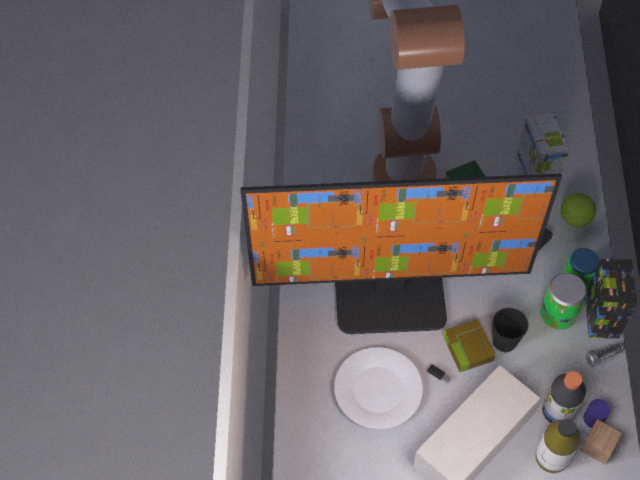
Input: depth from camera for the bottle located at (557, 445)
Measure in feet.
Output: 6.4 feet.
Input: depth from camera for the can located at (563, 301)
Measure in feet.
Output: 6.9 feet.
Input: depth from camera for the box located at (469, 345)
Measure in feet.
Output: 7.1 feet.
